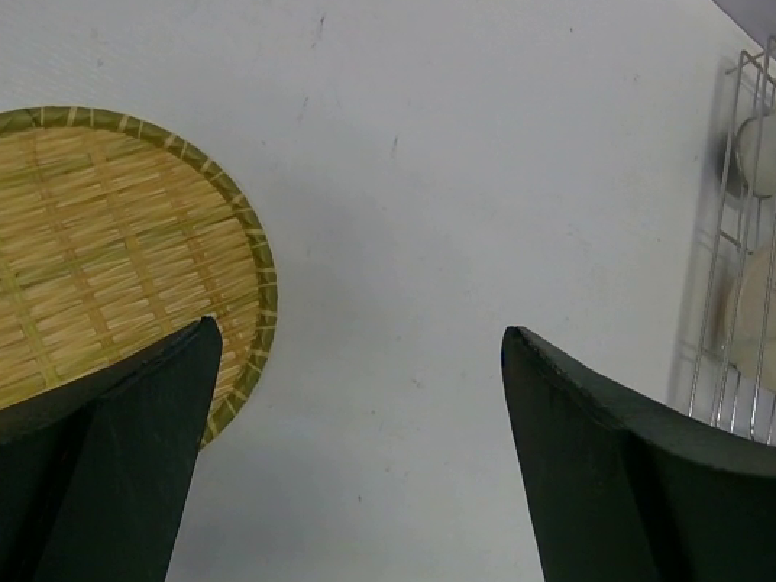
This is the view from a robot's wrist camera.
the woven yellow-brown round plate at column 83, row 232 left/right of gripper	left
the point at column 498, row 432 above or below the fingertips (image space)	below
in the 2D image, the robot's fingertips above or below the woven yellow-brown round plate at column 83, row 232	below
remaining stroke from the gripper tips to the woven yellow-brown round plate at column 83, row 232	101 millimetres
